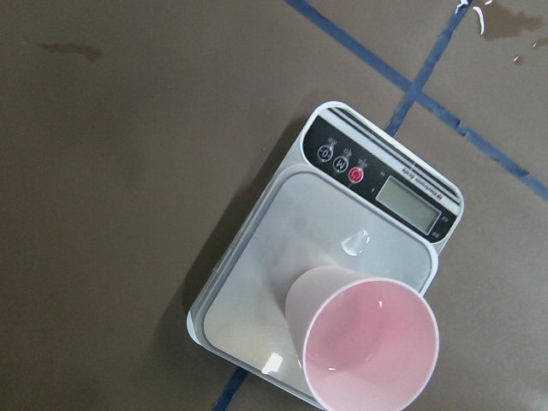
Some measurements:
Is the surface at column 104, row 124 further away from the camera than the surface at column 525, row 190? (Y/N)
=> N
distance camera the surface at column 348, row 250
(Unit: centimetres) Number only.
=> 29.3
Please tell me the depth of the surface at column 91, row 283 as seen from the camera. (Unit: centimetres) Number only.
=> 29.1
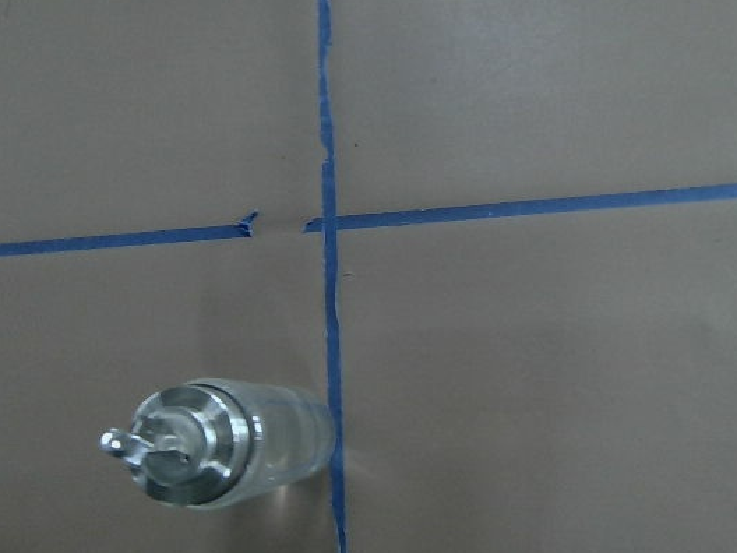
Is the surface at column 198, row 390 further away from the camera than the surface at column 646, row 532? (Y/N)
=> N
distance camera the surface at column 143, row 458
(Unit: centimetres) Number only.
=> 27.4
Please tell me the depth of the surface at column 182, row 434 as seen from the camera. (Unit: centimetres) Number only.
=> 27.6
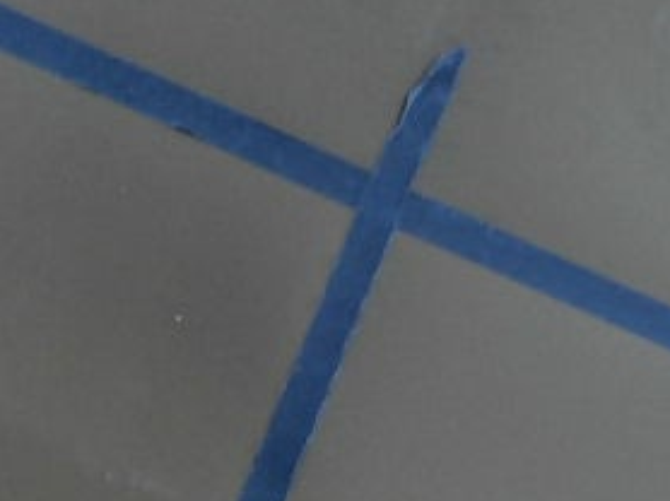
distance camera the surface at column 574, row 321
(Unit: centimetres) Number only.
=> 26.5
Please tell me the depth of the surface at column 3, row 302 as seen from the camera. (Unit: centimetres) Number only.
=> 24.2
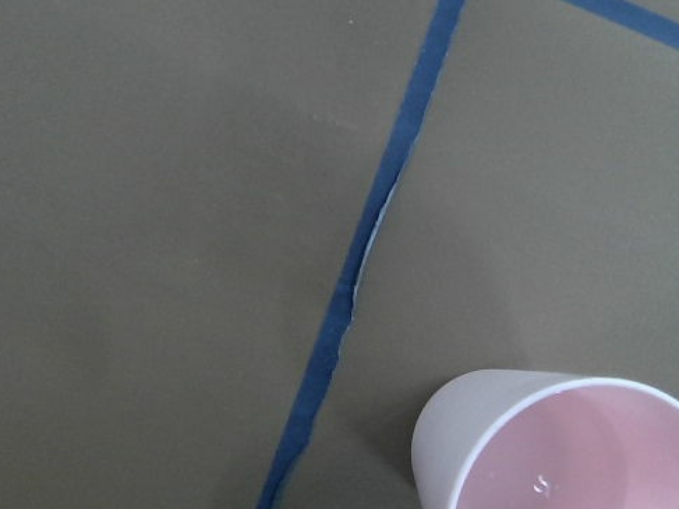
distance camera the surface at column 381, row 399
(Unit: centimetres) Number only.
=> 23.5
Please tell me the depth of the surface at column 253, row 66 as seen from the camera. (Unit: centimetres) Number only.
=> 23.4
